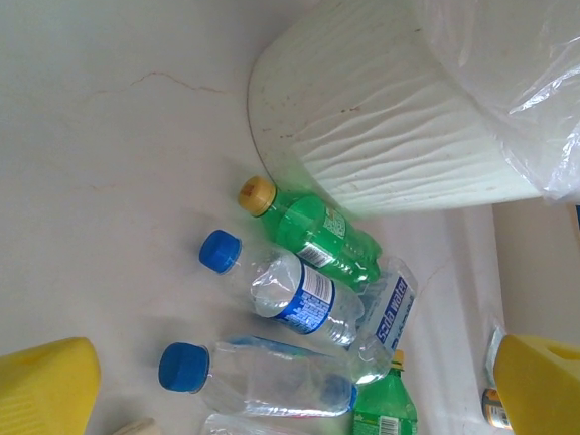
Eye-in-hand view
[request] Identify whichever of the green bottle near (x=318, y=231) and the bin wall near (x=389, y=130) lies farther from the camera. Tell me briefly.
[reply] the green bottle
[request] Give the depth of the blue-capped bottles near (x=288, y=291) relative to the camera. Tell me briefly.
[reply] Roughly 0.31 m.
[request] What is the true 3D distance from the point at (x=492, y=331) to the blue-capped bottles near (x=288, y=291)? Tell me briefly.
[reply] Straight line: 0.53 m.
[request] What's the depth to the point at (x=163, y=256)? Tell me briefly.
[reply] Approximately 0.30 m.
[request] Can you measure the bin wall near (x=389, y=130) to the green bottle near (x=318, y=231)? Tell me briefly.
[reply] Just about 0.10 m.
